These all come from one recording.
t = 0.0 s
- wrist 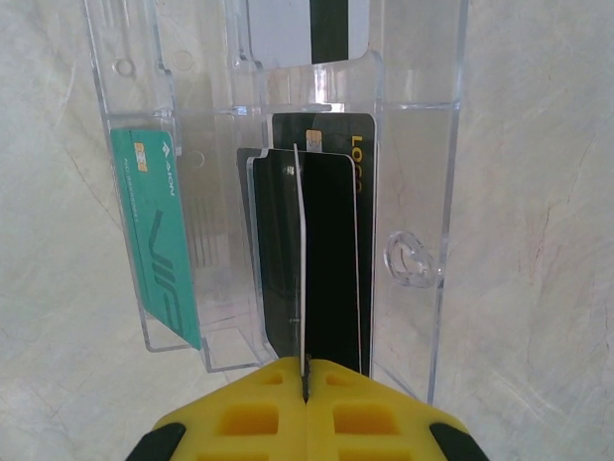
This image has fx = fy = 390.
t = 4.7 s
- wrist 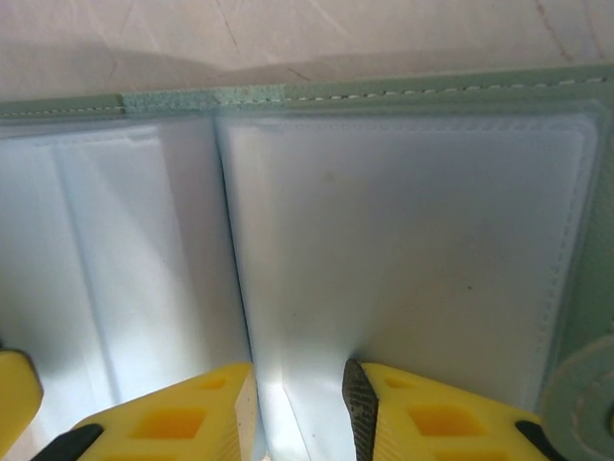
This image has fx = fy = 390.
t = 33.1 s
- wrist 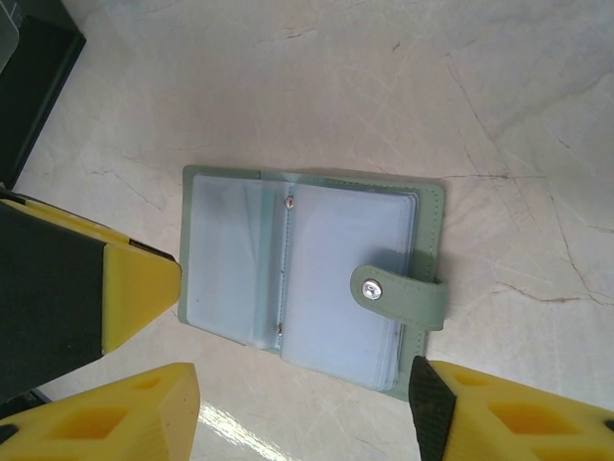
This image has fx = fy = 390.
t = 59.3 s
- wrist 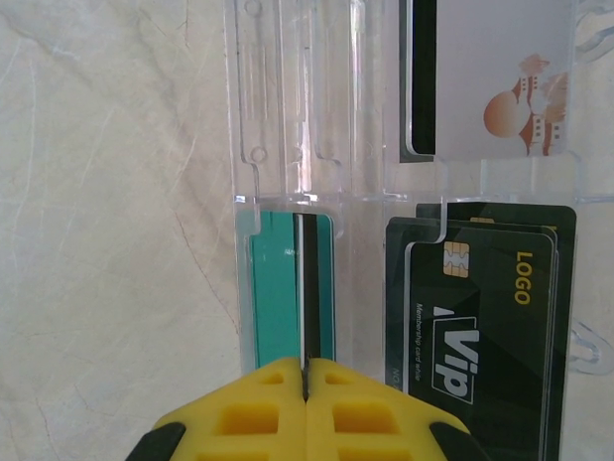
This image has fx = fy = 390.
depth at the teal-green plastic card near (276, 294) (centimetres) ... 15.3
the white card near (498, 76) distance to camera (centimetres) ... 11.0
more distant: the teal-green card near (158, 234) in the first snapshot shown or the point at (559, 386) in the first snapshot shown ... point at (559, 386) in the first snapshot shown
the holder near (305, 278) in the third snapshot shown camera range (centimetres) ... 20.3
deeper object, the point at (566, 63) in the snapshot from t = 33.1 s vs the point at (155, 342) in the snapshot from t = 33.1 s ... point at (155, 342) in the snapshot from t = 33.1 s
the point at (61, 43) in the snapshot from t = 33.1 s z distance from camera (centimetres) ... 28.5
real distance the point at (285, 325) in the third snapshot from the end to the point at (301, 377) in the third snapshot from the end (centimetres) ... 1.4
